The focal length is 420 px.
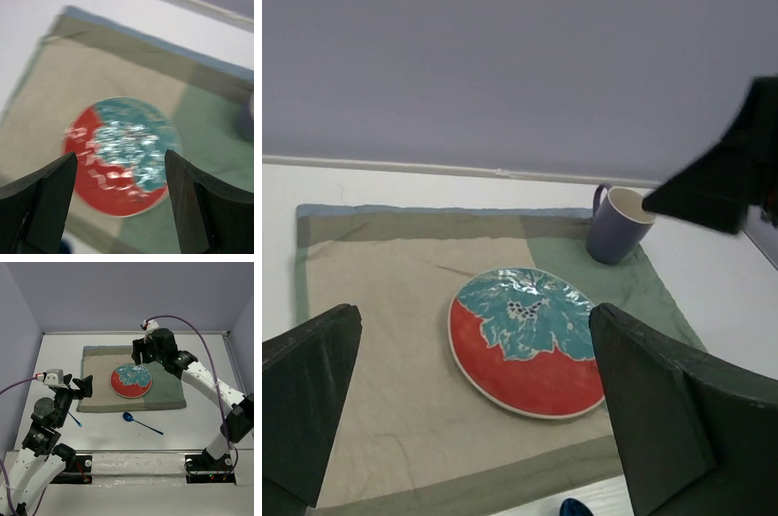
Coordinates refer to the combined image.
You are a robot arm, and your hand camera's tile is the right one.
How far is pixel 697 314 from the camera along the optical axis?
660 millimetres

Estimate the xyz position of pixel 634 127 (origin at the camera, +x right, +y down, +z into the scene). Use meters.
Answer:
(0.213, -0.244, 0.804)

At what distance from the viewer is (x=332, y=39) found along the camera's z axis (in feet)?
1.76

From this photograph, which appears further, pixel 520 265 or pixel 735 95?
pixel 735 95

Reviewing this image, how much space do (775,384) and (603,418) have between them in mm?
427

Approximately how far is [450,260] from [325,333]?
454 millimetres

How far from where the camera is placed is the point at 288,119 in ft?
1.96

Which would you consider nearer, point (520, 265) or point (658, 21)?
point (520, 265)

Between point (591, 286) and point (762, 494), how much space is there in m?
0.57

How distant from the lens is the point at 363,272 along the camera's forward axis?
1.673 feet

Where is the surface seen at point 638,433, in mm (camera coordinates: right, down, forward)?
(30, 44, 106)

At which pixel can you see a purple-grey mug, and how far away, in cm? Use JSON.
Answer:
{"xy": [621, 224], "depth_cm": 61.4}

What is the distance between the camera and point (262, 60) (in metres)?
0.53

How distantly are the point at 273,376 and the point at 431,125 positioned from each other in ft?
2.10

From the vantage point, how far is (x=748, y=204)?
0.29 metres

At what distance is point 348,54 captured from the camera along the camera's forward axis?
55.7 cm

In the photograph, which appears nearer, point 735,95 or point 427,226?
point 427,226

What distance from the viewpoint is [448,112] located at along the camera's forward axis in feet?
2.19
